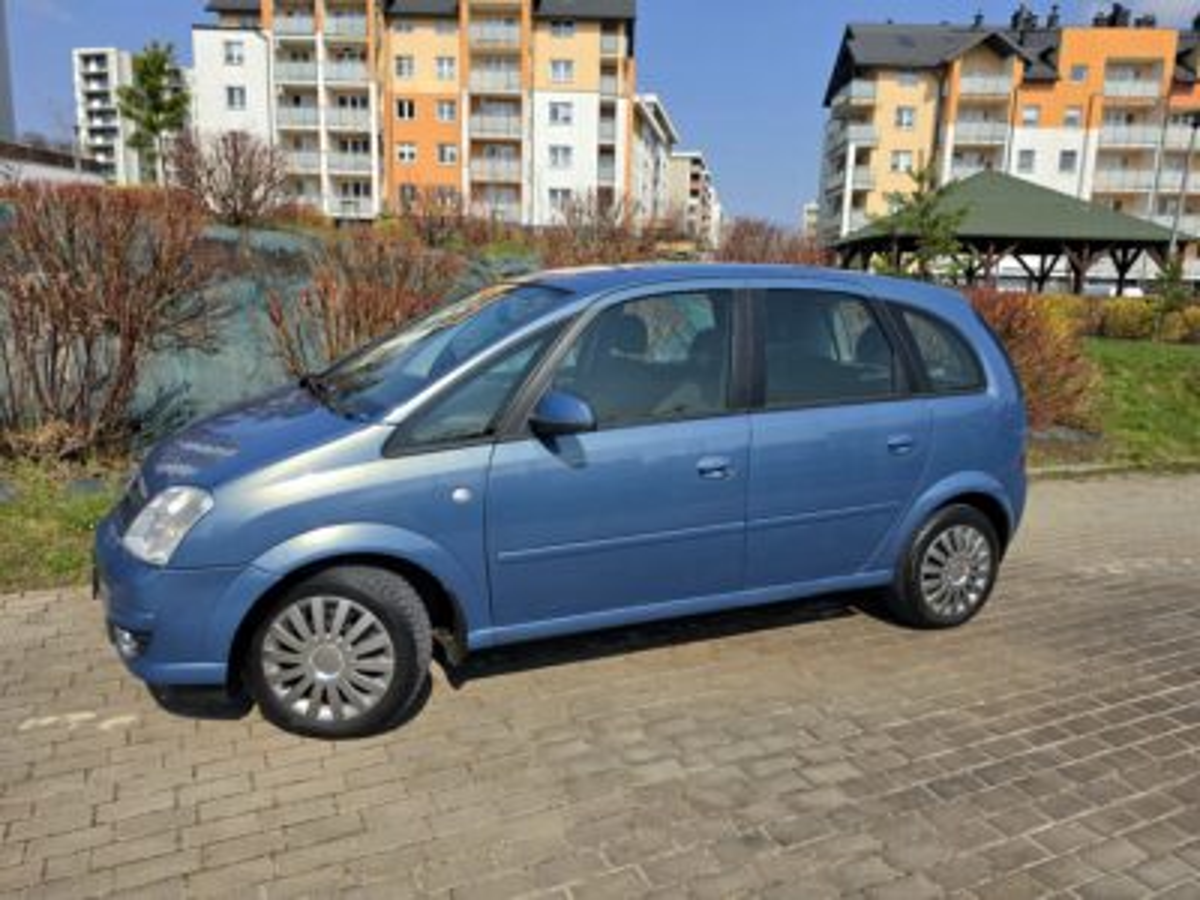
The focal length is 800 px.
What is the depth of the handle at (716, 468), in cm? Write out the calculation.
Opposite edges: (695, 467), (732, 467)
True size ≈ 13.8 cm
Size in the image = 732 − 695 = 37 px
Distance from the camera = focal length × true size / size in the image = 800 × 13.8 / 37 = 298.4 cm
